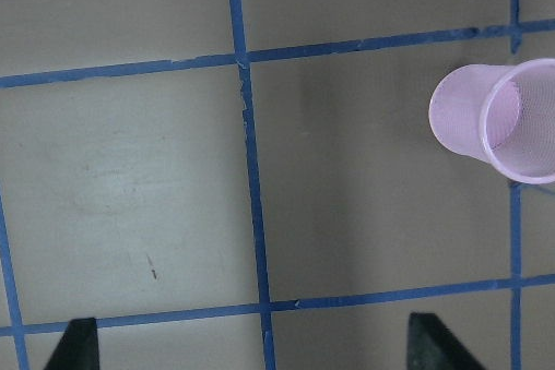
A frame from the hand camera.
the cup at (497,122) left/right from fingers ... right by 24.3 cm
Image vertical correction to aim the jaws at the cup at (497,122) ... up
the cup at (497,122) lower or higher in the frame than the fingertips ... higher
